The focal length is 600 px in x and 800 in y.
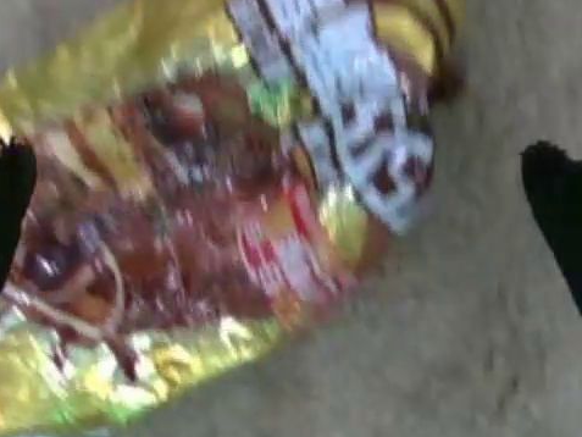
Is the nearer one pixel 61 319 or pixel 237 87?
pixel 237 87

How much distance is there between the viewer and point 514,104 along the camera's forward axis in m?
0.143

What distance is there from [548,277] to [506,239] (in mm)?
12

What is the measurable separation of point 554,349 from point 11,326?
138 mm

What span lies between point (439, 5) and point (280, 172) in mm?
43

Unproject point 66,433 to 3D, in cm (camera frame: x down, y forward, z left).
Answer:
(4.5, 16.2, 6.2)

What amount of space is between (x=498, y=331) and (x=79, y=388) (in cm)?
10.8

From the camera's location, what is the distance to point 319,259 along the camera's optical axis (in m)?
0.135

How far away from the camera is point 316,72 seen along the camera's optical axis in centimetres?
12.8

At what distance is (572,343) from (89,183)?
0.121 m

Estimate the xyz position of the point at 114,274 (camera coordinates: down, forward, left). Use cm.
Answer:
(1.1, 14.8, 4.5)

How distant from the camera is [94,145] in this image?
0.142 metres

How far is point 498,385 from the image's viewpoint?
154 mm

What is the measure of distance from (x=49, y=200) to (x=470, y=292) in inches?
4.19

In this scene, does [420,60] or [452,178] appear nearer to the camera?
[420,60]

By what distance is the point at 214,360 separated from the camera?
14.7cm

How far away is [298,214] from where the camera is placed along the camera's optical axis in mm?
134

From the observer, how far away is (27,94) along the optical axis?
144 mm

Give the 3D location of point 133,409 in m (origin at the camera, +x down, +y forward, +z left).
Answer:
(0.037, 0.155, 0.041)

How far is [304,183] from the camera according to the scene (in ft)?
0.435
